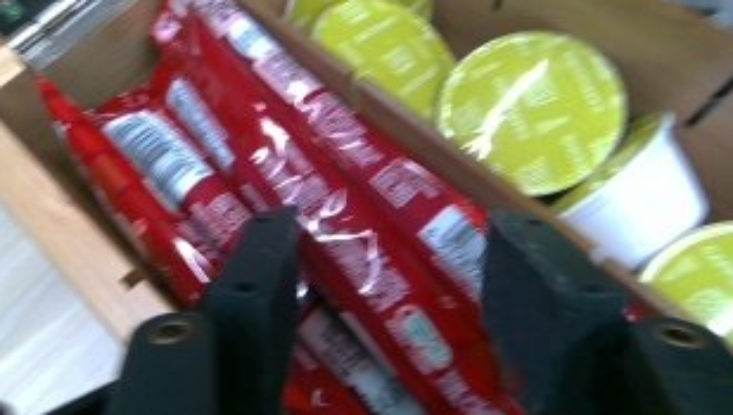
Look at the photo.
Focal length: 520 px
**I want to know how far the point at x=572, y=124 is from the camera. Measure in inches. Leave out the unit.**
6.0

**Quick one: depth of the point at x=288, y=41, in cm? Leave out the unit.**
13.5

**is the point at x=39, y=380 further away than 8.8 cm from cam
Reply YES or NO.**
YES

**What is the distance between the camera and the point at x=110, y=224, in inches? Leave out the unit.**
4.9

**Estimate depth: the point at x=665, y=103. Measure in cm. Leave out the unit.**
15.3

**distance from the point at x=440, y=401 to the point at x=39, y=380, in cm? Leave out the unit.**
15.1

